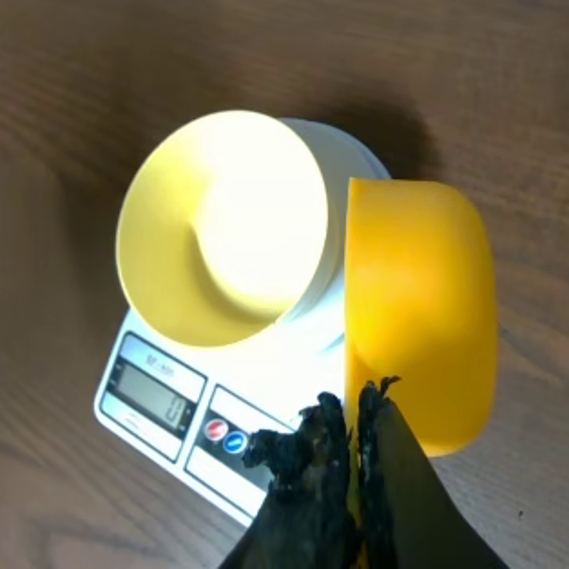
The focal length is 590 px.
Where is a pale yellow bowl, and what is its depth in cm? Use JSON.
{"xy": [221, 236], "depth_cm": 33.3}
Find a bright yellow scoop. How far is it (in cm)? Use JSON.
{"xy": [435, 359], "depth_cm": 11.1}
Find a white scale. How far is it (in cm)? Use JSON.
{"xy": [185, 399], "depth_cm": 34.4}
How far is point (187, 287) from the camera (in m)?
0.32
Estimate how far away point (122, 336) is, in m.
0.37
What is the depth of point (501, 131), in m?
0.33
